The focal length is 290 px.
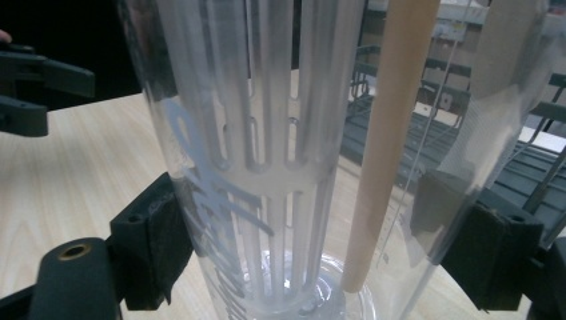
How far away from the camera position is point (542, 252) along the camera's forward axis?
0.216 feet

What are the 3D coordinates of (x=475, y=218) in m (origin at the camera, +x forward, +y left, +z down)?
(0.072, -0.048, 0.015)

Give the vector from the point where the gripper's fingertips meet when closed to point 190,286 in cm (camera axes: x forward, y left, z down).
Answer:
(7.0, 6.7, 7.3)

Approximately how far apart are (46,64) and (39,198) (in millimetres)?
117

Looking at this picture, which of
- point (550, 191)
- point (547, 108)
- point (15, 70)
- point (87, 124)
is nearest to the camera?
point (547, 108)

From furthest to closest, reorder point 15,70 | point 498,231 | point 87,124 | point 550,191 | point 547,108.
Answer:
point 87,124, point 15,70, point 550,191, point 547,108, point 498,231

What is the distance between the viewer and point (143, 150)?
0.319 metres

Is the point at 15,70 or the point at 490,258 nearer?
the point at 490,258

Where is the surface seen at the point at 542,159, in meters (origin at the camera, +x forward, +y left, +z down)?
(0.243, -0.219, 0.000)

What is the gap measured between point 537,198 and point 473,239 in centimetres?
19.5

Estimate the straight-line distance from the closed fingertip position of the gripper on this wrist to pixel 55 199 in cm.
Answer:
24.6

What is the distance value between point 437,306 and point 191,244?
0.535 feet

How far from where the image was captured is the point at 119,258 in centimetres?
6.5

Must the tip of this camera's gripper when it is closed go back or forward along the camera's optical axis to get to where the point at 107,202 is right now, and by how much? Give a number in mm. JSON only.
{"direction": "forward", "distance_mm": 135}

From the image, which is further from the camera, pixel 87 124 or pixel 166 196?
pixel 87 124

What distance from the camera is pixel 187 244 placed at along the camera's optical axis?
82mm

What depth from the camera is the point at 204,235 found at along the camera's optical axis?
0.076 meters

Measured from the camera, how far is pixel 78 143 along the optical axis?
0.329 metres

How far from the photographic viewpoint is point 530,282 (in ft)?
0.213

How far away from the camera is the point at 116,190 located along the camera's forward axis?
26.1 centimetres

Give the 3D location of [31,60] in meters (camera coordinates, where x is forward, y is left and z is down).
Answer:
(0.248, 0.216, -0.086)

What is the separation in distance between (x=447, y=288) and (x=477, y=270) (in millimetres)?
137

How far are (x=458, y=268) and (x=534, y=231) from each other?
21mm

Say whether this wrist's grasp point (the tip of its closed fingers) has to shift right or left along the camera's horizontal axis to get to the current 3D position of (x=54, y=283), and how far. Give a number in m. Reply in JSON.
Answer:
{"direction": "left", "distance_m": 0.050}

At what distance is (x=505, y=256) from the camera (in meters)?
0.066

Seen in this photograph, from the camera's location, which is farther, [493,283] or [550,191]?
[550,191]

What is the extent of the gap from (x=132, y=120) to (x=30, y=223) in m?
0.186
